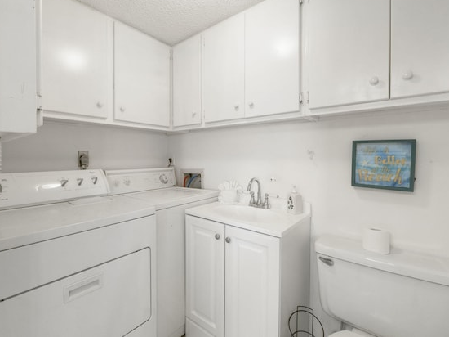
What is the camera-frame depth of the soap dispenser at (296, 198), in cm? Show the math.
Edge pixels: (295, 186), (295, 214)
Physical size across the line of sight ~ 20.3 cm
Apparent size = 214 - 186 = 28 px
Focal length ~ 220 px
Distance = focal length * physical size / apparent size = 220 * 20.3 / 28 = 159.5 cm
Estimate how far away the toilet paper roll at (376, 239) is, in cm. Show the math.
Edge pixels: (362, 241), (390, 241)
Physical size across the line of sight ~ 15.7 cm
Apparent size = 390 - 362 = 28 px
Distance = focal length * physical size / apparent size = 220 * 15.7 / 28 = 123.4 cm
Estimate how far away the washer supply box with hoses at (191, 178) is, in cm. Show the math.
Edge pixels: (179, 178), (203, 178)
Physical size across the line of sight ~ 25.3 cm
Apparent size = 203 - 179 = 24 px
Distance = focal length * physical size / apparent size = 220 * 25.3 / 24 = 231.9 cm
